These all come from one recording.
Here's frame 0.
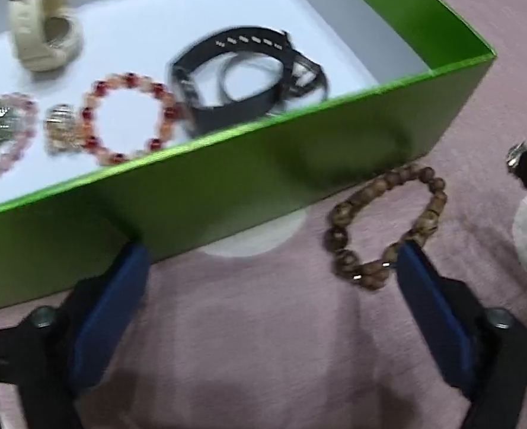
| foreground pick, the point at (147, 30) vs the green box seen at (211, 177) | The green box seen at (211, 177) |
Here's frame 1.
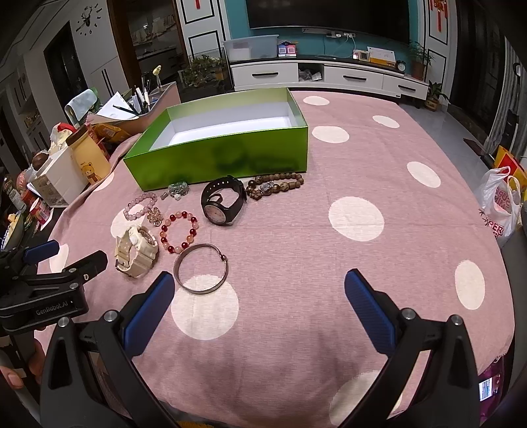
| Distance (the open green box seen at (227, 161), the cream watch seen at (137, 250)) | 6 inches |
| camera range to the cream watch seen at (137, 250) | 8 inches |
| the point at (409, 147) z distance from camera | 12 inches |
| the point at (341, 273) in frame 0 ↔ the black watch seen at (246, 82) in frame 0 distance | 5 inches |
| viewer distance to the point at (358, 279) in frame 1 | 4 inches |
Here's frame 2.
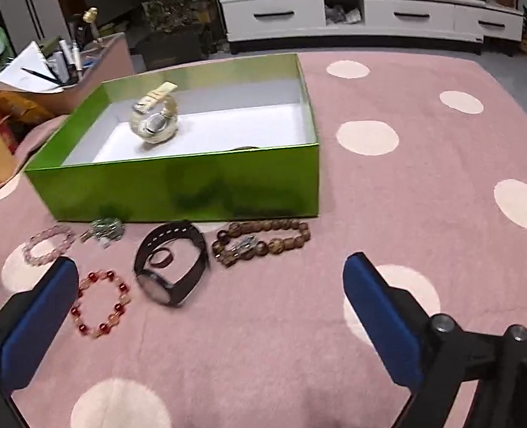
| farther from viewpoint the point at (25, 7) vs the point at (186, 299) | The point at (25, 7) |
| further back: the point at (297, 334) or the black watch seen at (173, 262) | The black watch seen at (173, 262) |
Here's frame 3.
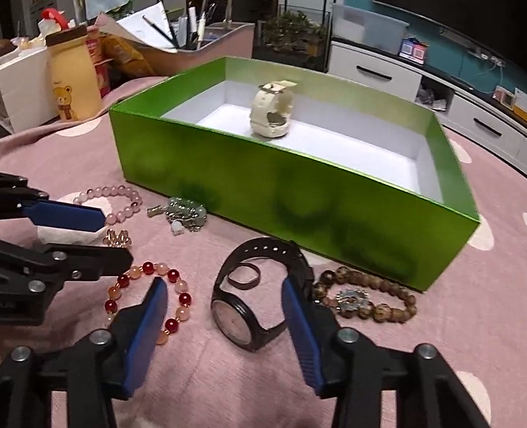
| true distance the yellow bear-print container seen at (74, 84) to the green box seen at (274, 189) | 13 inches |
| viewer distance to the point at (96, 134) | 12 inches |
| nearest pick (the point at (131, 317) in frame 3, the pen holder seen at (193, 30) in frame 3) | The point at (131, 317) in frame 3 |
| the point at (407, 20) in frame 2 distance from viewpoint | 58 inches |
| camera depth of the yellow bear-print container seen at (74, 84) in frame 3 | 11 inches |
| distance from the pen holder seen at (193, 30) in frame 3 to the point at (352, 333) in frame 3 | 20 inches |
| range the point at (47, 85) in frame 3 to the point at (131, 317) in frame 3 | 16 inches |
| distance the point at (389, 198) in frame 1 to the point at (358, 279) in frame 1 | 8 inches |
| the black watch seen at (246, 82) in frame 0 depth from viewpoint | 8 inches |
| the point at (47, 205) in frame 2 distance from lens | 11 inches |
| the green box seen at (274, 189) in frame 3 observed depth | 7 inches |
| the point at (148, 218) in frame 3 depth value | 8 inches |
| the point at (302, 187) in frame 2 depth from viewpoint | 10 inches |
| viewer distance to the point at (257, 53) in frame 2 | 70 inches |
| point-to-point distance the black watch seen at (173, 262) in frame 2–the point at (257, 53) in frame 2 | 72 inches |
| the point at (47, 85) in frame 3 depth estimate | 12 inches |
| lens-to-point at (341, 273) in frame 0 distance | 6 inches |
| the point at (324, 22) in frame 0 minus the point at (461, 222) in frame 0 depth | 2 inches |
